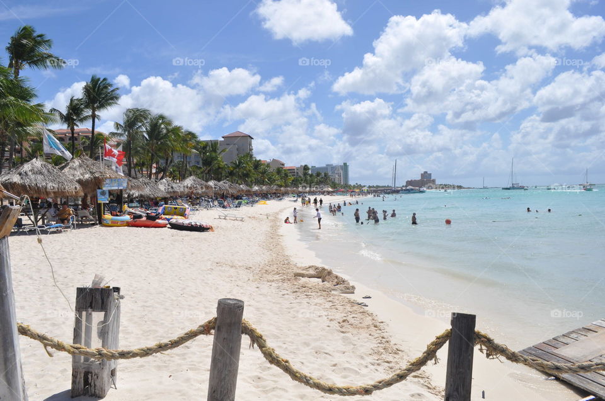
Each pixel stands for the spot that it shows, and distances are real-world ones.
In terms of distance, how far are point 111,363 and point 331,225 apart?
930 inches

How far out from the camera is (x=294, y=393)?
3438 millimetres

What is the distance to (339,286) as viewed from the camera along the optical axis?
7945 millimetres

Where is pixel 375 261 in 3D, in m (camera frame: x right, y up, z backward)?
(2.61, -2.17, -12.33)

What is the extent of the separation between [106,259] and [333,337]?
6432 mm

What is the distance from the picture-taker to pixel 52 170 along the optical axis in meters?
13.6

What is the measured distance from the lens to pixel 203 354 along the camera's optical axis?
13.4 ft

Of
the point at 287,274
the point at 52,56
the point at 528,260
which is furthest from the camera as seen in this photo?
the point at 52,56

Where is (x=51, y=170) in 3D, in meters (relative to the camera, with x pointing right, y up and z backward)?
(-9.79, 1.16, -13.55)

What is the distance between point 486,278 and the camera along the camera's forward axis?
10195 mm

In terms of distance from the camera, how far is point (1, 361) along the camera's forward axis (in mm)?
2248

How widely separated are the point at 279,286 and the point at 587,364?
585cm

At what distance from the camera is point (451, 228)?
2384 centimetres

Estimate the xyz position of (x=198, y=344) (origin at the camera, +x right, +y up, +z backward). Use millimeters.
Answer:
(-1312, -1808, -4363)

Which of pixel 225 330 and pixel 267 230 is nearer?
pixel 225 330

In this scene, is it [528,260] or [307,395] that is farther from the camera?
[528,260]

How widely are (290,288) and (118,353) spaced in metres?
5.25

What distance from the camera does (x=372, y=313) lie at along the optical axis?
20.9 feet

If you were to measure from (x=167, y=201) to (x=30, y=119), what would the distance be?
54.5ft

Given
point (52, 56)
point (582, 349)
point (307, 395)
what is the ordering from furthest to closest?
point (52, 56)
point (582, 349)
point (307, 395)

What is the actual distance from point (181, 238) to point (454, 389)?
11914 mm

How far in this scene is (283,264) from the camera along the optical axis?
10320mm

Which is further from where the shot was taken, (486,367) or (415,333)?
(415,333)
